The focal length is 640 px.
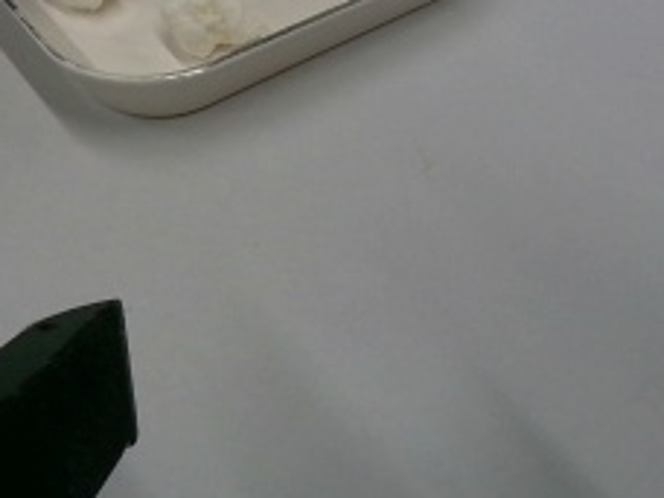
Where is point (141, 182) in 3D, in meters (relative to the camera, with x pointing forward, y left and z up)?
(0.163, 0.047, 0.017)

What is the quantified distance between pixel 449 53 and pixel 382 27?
0.024 m

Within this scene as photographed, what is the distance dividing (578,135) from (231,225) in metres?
0.101

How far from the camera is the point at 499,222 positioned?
15.8cm

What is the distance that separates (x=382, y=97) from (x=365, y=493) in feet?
0.370

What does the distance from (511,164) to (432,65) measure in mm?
44

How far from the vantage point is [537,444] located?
12.4 cm

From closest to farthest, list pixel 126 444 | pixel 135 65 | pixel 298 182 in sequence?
pixel 126 444 → pixel 298 182 → pixel 135 65

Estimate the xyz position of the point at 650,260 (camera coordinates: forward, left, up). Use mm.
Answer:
(153, -80, -3)

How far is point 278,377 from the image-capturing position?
0.433ft

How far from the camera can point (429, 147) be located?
0.569 feet

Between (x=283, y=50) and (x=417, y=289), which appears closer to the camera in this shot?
(x=417, y=289)

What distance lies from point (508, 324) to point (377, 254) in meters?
0.035

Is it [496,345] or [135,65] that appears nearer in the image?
[496,345]

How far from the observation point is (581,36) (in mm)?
207

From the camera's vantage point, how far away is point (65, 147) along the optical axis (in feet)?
0.554

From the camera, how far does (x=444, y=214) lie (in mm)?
159

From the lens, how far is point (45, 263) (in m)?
0.147

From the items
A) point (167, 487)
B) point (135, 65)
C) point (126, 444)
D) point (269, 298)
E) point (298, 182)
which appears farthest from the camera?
point (135, 65)

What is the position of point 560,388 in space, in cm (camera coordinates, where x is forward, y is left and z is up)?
(13.2, -4.9, -3.0)

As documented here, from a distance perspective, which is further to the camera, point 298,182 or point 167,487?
point 298,182

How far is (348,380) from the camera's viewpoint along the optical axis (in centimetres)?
13.2

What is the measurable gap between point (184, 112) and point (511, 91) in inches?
3.74
